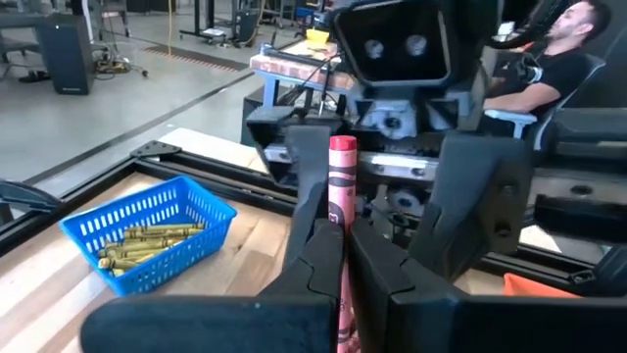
Q1. Check whether the spot at x=256, y=193 lies at a greater depth than the spot at x=97, y=58.
A1. no

Q2. Which is more close to camera, the spot at x=374, y=329 or the spot at x=88, y=171?
A2. the spot at x=374, y=329

Q3. Judging by depth only, is the spot at x=201, y=250 nearer to the viewer than the spot at x=573, y=199?
A3. no

Q4. Estimate how far from the lens the spot at x=24, y=146 is. (in mm)
A4. about 2020 millimetres

Q5. How far is the spot at x=374, y=329 located from the spot at x=201, y=250 (mm)?
A5. about 345 millimetres

